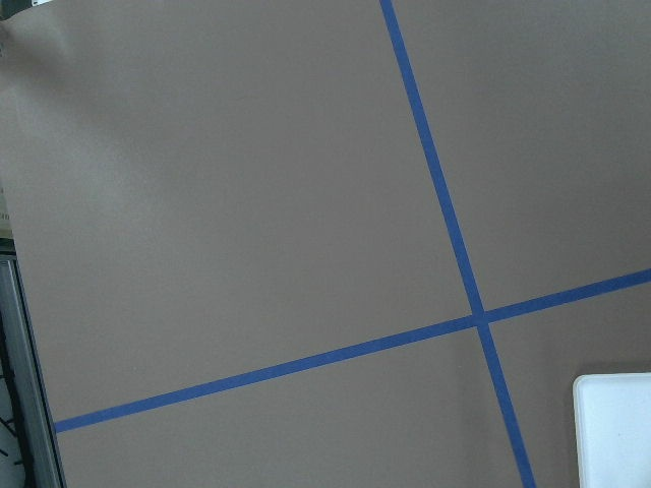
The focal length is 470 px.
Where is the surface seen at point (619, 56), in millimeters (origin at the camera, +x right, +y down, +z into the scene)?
(250, -162, 400)

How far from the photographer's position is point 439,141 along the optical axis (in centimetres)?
41.3

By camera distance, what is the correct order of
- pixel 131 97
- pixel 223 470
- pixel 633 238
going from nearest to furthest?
pixel 633 238
pixel 223 470
pixel 131 97

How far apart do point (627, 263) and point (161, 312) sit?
0.403 metres

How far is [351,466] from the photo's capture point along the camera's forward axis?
40.4cm

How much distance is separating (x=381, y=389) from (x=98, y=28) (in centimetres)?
43.2

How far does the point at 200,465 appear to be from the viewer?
16.48 inches

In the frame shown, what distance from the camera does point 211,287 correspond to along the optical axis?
428 millimetres

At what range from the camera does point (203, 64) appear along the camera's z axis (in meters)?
0.443

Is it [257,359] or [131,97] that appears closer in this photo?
[257,359]

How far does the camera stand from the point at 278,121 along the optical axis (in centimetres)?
43.1

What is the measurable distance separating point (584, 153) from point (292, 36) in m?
0.276

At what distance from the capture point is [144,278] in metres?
0.435

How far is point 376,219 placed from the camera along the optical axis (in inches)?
16.33

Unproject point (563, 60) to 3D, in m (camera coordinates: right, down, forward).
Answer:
(0.204, -0.160, 0.405)

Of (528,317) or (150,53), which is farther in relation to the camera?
(150,53)

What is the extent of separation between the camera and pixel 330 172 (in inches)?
16.63

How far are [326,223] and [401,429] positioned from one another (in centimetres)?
18.8

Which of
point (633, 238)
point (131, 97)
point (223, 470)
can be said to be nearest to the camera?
point (633, 238)

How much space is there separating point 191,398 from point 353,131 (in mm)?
279

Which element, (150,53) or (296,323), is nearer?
(296,323)

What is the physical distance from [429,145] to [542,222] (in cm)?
11.5

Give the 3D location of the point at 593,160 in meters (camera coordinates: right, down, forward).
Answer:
(0.225, -0.073, 0.397)
